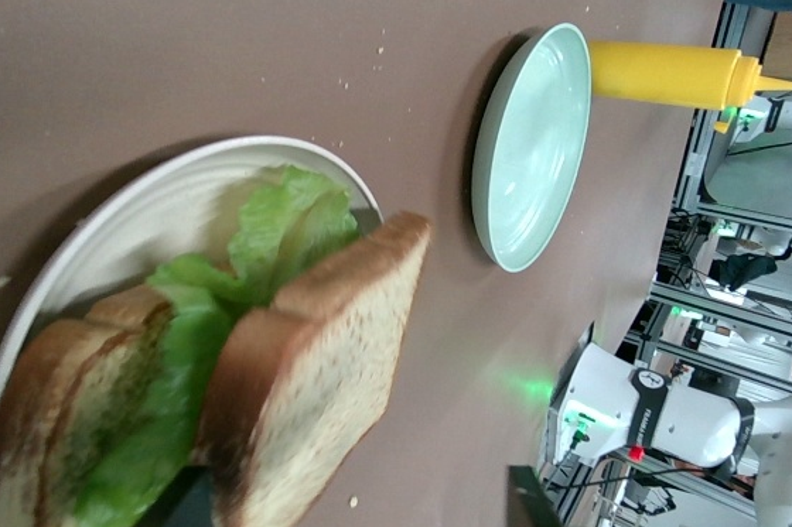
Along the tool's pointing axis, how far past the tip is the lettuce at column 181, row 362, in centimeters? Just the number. 1.9
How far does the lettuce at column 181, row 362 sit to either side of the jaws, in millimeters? 60 to the left
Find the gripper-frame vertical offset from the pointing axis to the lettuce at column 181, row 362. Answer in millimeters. 32 up
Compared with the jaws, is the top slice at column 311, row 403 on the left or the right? left
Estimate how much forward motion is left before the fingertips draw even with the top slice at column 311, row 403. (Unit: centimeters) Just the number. 3.4
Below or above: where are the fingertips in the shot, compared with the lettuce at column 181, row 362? below
